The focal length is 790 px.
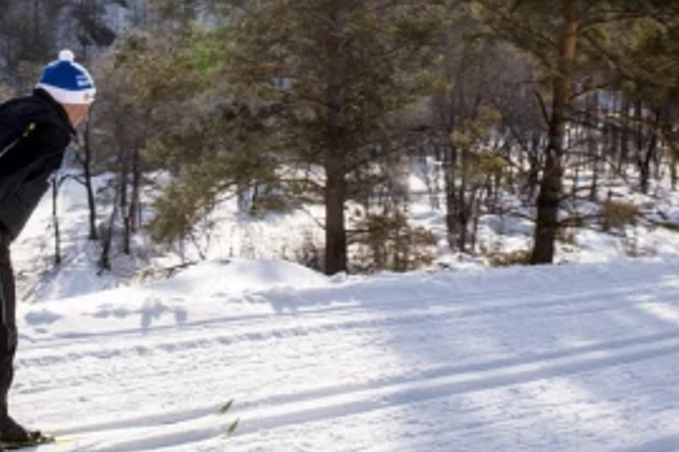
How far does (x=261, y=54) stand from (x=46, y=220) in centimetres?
2849

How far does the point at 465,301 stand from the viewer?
7400 millimetres

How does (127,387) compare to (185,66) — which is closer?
(127,387)

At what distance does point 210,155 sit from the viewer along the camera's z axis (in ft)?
38.2

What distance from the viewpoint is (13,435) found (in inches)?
148

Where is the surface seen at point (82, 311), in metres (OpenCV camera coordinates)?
(-2.00, 0.67, 6.00)

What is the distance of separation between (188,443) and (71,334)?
5.88 feet

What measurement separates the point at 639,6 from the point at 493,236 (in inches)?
1121

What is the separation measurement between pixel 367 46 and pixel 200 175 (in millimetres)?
3085

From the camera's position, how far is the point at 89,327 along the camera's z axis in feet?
18.6

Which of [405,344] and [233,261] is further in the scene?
[233,261]

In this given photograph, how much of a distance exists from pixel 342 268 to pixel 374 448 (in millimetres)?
8109

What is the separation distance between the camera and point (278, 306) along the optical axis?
6.73 m

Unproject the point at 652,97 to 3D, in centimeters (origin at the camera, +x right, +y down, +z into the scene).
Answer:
(464, -202, 1291)

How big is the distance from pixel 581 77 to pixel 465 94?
3056cm

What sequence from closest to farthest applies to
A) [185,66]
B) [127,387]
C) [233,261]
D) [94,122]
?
1. [127,387]
2. [233,261]
3. [185,66]
4. [94,122]

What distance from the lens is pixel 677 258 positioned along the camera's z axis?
10.1 metres

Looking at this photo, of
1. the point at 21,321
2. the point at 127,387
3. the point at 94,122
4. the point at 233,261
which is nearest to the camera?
the point at 127,387

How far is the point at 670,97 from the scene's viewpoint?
13363mm

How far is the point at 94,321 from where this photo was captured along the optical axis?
5756mm

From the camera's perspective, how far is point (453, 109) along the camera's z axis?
4111 cm

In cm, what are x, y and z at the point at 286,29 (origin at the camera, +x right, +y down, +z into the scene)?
(-79, -288, 1137)

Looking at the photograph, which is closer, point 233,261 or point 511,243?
point 233,261
